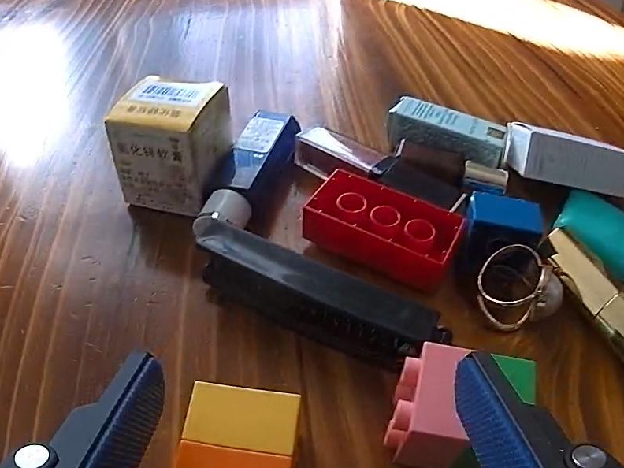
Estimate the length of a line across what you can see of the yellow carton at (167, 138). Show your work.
Physical size ≈ 6.1 cm
Endpoints: (160, 209), (173, 81)
Size in the image = √((173 - 160)² + (209 - 81)²) = 129 px
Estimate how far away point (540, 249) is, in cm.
20.3
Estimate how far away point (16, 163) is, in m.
0.261
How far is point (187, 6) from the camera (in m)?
0.453
